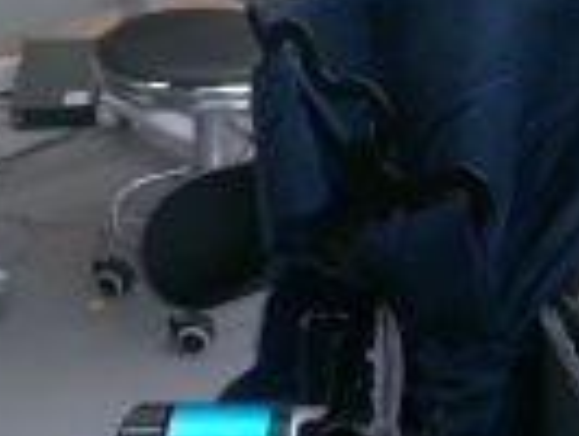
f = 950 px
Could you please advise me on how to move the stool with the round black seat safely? Push it slowly and keep it steady, as it has casters and could roll away.
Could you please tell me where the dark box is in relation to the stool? The dark box is next to the stool, on its left.
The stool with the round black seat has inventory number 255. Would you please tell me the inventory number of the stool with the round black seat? The stool's inventory number is 255.
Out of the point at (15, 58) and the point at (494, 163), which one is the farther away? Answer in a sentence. Given the point at (15, 58) and the point at (494, 163), the farther one from the lens is the point at (15, 58).
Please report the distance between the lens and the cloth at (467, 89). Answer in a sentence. Seen from the camera, the cloth at (467, 89) lies at a depth of 8.9 cm.
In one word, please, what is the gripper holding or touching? Cloth
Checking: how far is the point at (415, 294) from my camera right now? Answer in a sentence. From where the picture was taken, the point at (415, 294) is about 8.8 cm away.
